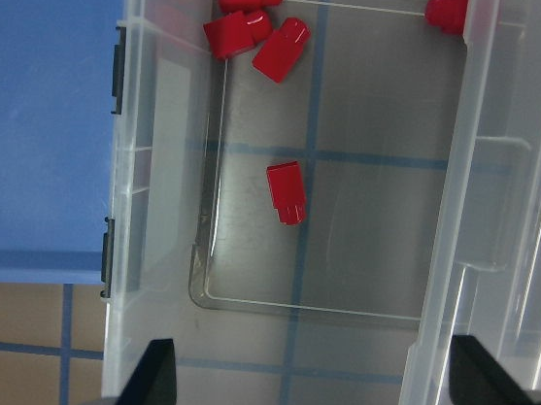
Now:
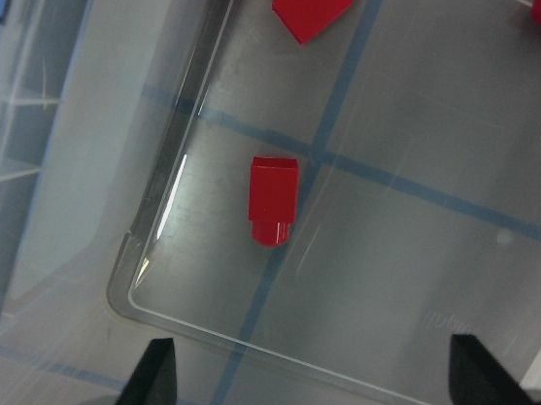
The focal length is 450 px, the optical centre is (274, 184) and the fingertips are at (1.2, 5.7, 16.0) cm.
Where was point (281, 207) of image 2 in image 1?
[295, 193]
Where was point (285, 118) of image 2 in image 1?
[281, 135]
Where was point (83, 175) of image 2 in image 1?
[166, 194]
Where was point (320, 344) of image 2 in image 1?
[351, 293]
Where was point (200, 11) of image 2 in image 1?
[207, 81]
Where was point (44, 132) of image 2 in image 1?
[148, 165]
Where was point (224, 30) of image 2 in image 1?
[226, 88]
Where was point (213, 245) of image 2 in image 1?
[255, 237]
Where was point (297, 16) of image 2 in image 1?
[270, 67]
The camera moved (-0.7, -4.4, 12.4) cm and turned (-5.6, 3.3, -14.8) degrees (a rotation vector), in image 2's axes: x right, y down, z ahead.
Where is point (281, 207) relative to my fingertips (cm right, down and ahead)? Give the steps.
In image 1: (295, 193)
Lens distortion: small
Corrected for the turn = (295, 193) rotated by (5.6, -3.3, 14.8) degrees = (272, 151)
Parallax in y = 151 - 207 = -56 px
Pixels from centre = 151 - 184 = -33 px
Depth = (focal length * move down - pixels from centre * move ahead) / parallax = (450 * (-4.4) - (-33) * 12.4) / (-56) = (-1980 - (-409.2)) / (-56) = -1570.8 / (-56) = 28.1 cm
Right of the camera = (x - centre x) * depth / focal length = (281 - 274) * 28.1 / 450 = 0.4 cm
Down from the camera = (y - centre y) * depth / focal length = (207 - 184) * 28.1 / 450 = 1.4 cm
From the fingertips = (right, down, depth) - fingertips = (0.4, 1.4, 28.1) - (1.2, 5.7, 16.0) = (-0.8, -4.3, 12.1) cm
Is that point where the fingertips would close? no
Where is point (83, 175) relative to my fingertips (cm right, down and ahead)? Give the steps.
In image 1: (166, 194)
Lens distortion: small
Corrected for the turn = (166, 194) rotated by (5.6, -3.3, 14.8) degrees = (145, 118)
Parallax in x = 145 - 83 = 62 px
Pixels from centre = 145 - 274 = -129 px
Depth = (focal length * move right - pixels from centre * move ahead) / parallax = (450 * (-0.7) - (-129) * 12.4) / 62 = (-315 - (-1599.6)) / 62 = 1284.6 / 62 = 20.7 cm
Right of the camera = (x - centre x) * depth / focal length = (83 - 274) * 20.7 / 450 = -8.8 cm
Down from the camera = (y - centre y) * depth / focal length = (175 - 184) * 20.7 / 450 = -0.4 cm
From the fingertips = (right, down, depth) - fingertips = (-8.8, -0.4, 20.7) - (1.2, 5.7, 16.0) = (-10.0, -6.1, 4.7) cm
Is that point where the fingertips would close? no
